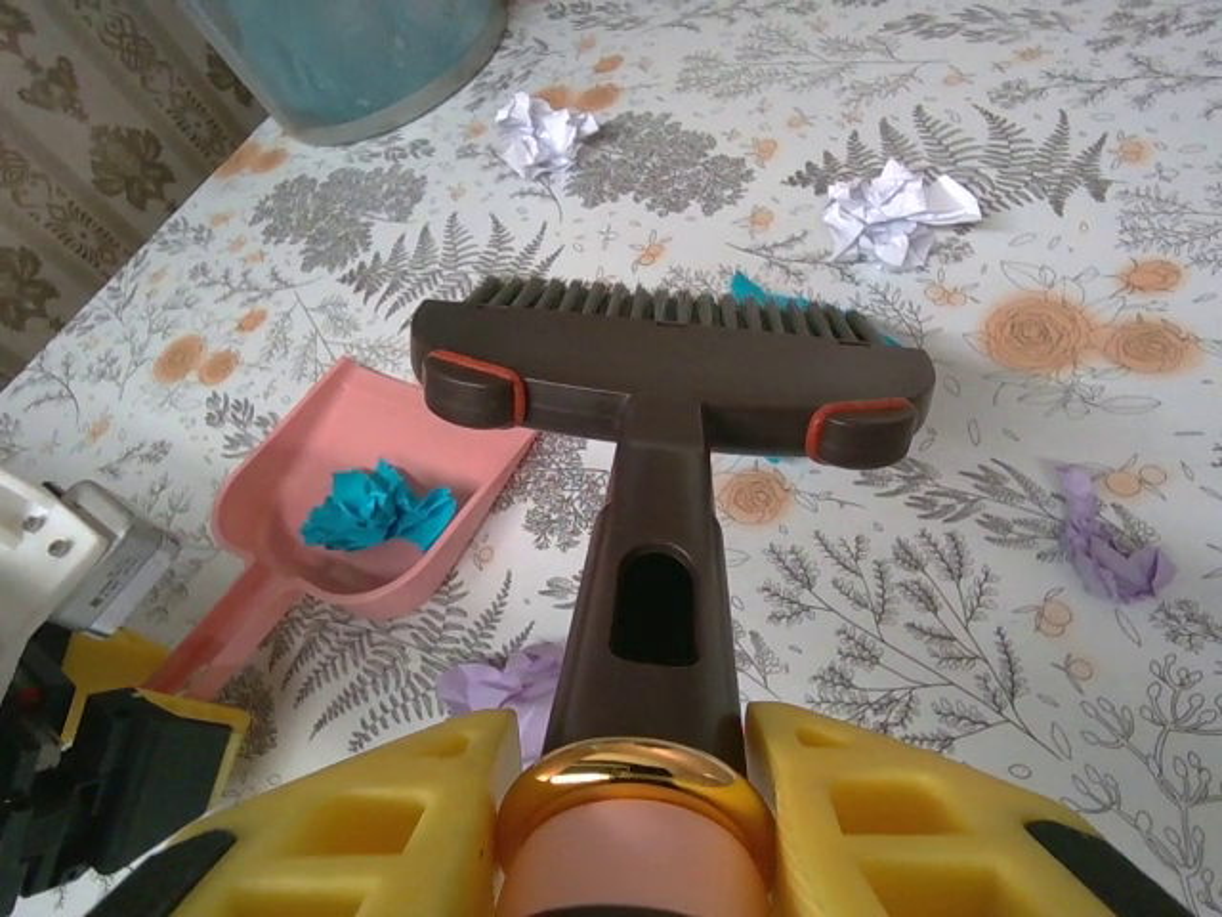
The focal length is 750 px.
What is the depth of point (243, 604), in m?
0.350
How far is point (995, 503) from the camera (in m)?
0.291
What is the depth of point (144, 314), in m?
0.539
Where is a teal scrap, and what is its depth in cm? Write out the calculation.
Position in the image: (382, 512)
Edges: (379, 461), (379, 545)
Apparent size = 545 − 461 = 84 px
Actual size ≈ 4.3 cm
Distance = focal length × actual size ÷ apparent size = 750 × 4.3 ÷ 84 = 38.4 cm
